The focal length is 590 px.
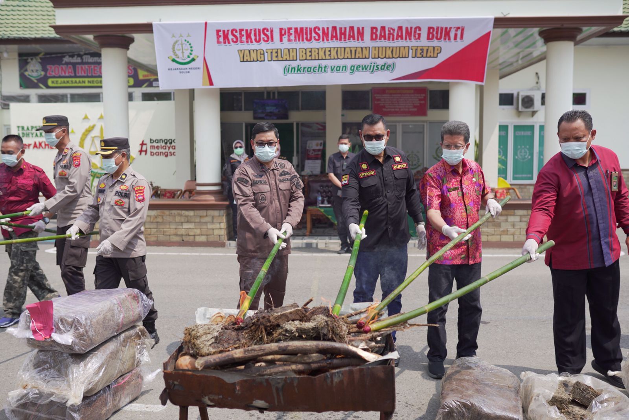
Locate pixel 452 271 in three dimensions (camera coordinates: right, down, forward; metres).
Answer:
(1.09, 0.49, 4.67)

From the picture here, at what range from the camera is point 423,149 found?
15.5 m

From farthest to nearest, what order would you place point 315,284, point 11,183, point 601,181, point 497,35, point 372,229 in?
point 497,35, point 315,284, point 11,183, point 372,229, point 601,181

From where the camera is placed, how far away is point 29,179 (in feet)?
20.6

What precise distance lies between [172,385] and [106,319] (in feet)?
4.23

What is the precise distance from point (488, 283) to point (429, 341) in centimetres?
365

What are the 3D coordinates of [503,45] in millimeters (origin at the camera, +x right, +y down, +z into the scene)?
(3811, -3326, 11945)

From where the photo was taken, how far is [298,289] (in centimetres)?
777

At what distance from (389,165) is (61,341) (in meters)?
2.86

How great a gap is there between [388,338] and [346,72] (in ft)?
26.3

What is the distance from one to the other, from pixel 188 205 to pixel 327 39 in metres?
4.03

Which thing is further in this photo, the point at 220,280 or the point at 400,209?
the point at 220,280

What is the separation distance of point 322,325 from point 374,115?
2523 millimetres

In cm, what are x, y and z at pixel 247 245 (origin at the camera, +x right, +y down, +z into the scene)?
(-58, 30, 509)

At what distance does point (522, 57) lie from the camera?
44.6 ft

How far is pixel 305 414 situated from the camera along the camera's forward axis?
4.06 meters

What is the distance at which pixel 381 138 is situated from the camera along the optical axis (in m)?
4.89

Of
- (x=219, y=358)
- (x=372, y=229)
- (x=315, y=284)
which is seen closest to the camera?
(x=219, y=358)

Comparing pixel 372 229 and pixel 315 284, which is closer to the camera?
pixel 372 229

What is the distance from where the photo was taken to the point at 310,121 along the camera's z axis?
15406 millimetres

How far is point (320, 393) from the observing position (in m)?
2.78

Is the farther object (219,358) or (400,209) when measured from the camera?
(400,209)

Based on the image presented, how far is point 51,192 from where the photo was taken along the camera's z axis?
6.42m
